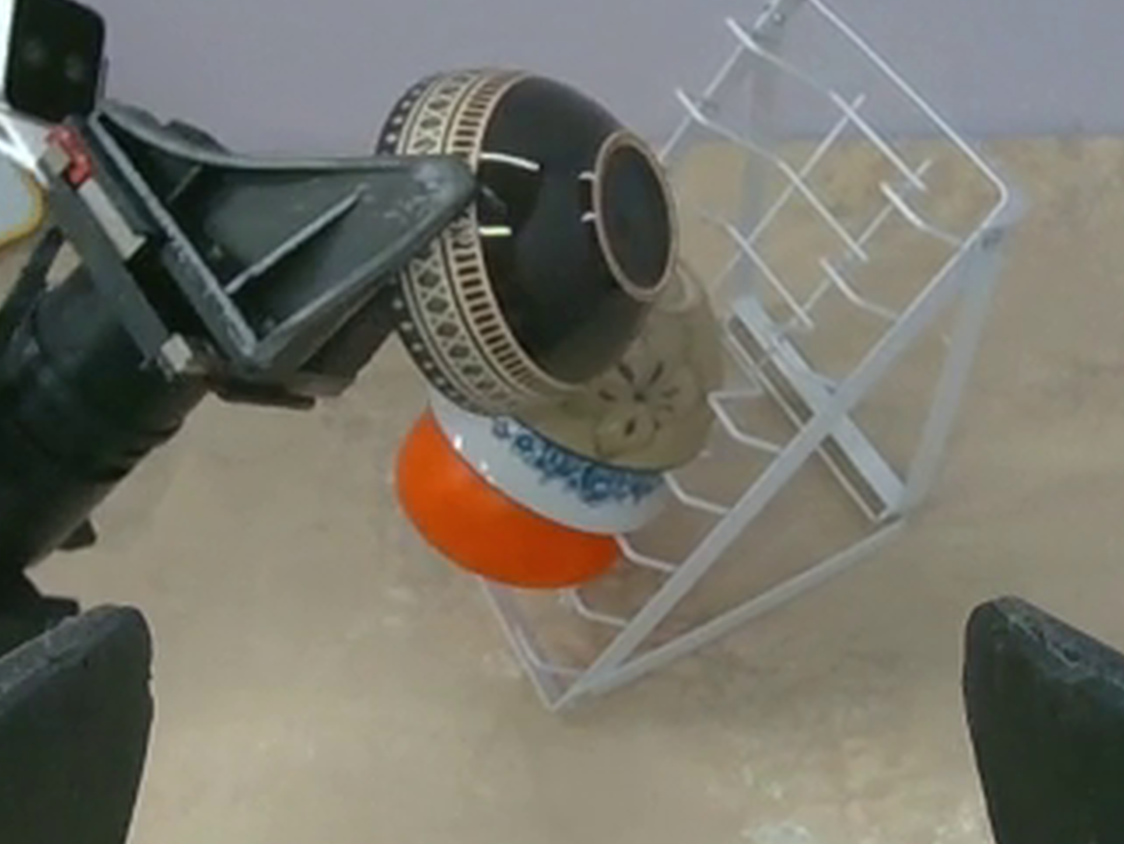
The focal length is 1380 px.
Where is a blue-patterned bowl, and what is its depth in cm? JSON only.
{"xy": [569, 485], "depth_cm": 56.2}
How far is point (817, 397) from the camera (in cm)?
70.0
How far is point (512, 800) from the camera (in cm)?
63.9
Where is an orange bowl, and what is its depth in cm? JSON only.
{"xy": [491, 516], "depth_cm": 57.5}
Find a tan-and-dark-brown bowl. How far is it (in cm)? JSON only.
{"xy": [519, 236], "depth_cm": 40.9}
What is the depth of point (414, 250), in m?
0.397
